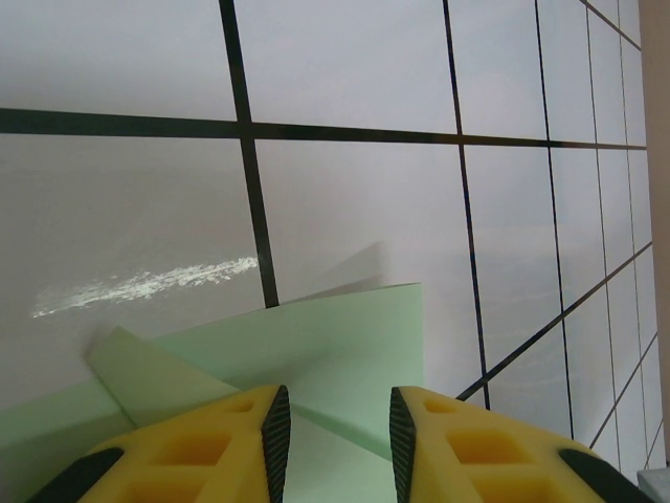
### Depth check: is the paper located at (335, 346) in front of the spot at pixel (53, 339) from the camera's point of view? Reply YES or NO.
NO

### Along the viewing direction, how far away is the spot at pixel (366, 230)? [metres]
0.12

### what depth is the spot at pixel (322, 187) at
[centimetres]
11

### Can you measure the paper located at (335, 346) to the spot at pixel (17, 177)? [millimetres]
81

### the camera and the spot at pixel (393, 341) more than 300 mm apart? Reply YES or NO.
NO

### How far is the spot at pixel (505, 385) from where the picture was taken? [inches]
7

